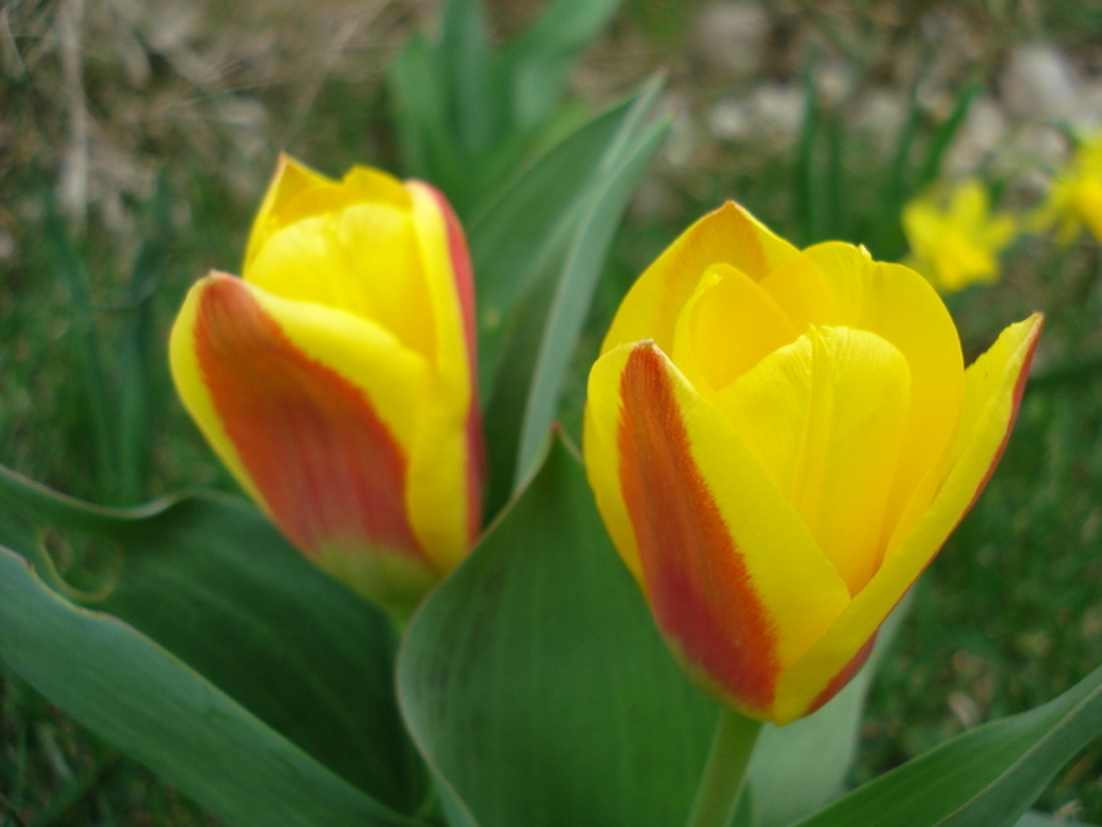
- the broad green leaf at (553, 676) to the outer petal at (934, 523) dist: 8.1 centimetres
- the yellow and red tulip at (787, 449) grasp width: 5.7 centimetres
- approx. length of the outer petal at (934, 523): 5.6 centimetres
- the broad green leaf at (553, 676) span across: 5.0 centimetres
